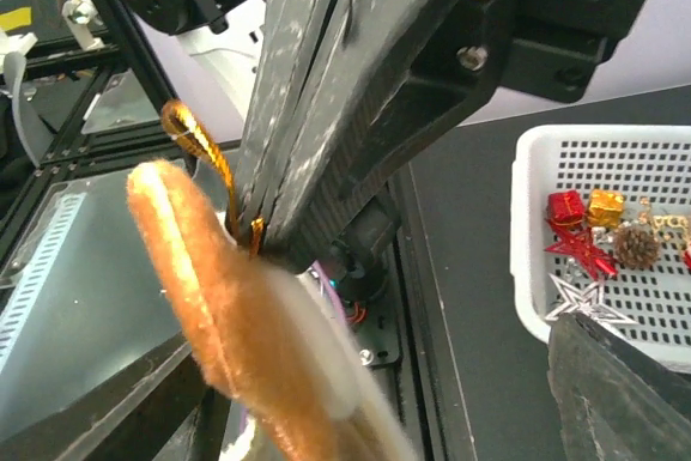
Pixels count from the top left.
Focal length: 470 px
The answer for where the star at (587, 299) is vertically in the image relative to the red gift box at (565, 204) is down.
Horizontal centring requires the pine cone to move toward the left.
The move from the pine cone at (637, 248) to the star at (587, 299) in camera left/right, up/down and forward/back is 5.5 cm to the left, 5.1 cm down and 0.6 cm back.
